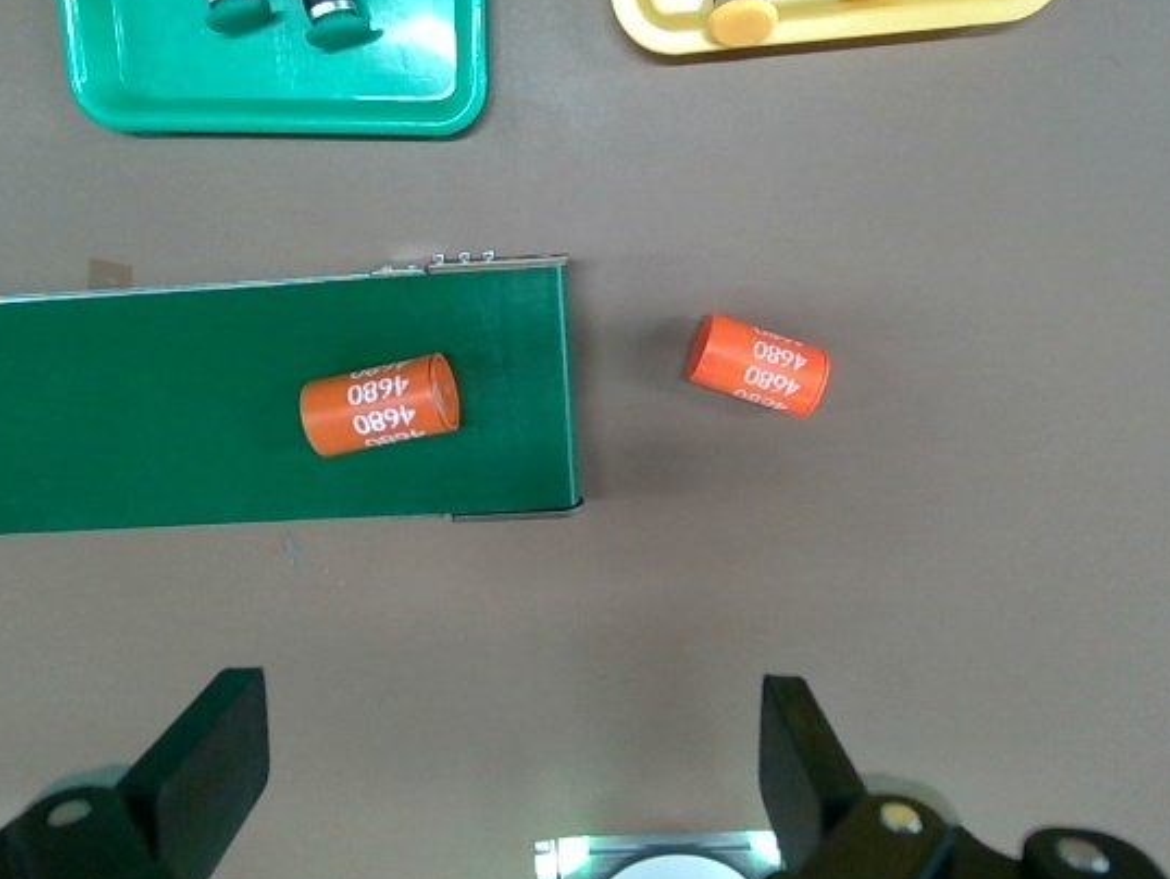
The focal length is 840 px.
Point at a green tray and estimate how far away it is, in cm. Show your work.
Location: (148, 70)
Edge pixels: (59, 0), (483, 0)
Span in the image = 483 - 59 = 424 px
Actual span ≈ 25.3 cm
Distance = focal length · actual span / span in the image = 840 · 25.3 / 424 = 50.1 cm
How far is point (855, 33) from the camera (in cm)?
49.5
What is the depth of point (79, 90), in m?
0.51
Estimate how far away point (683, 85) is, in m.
0.52
